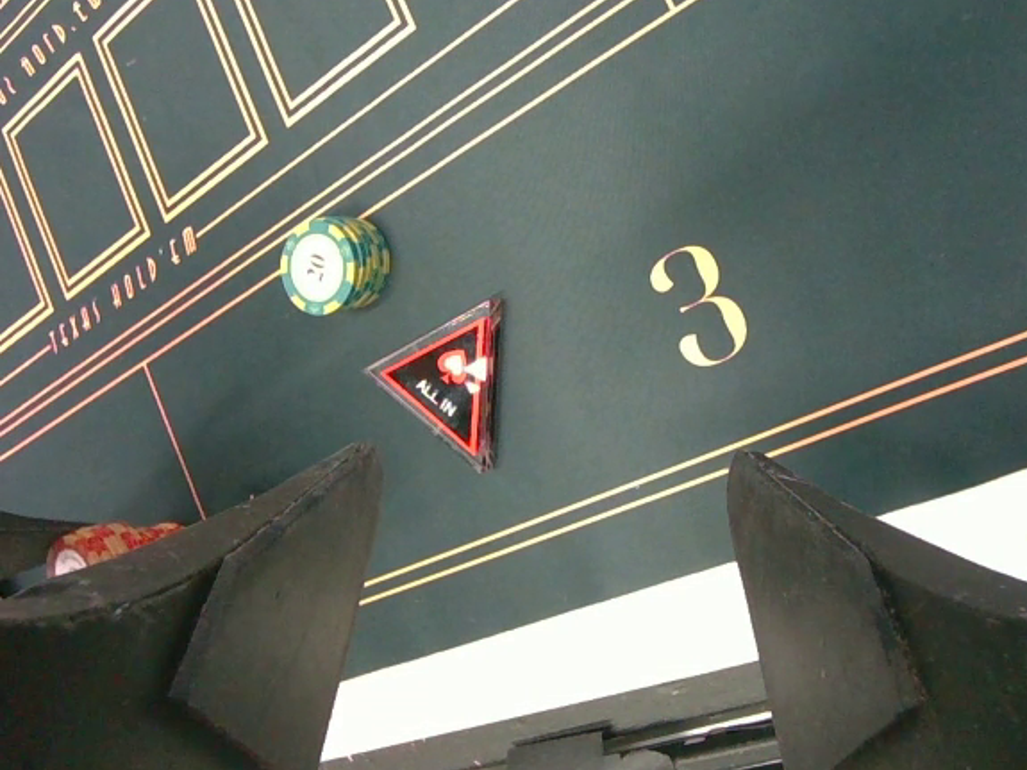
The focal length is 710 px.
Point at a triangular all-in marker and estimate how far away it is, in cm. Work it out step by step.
Location: (442, 377)
Opposite edges: (432, 333), (494, 445)
Size in the image = √((494 − 432)² + (445 − 333)²) = 128 px
Real size ≈ 5.4 cm
Depth = focal length × real size / size in the image = 710 × 5.4 / 128 = 30.0 cm
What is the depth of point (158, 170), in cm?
35.3
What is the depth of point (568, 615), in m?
0.29
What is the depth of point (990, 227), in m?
0.22
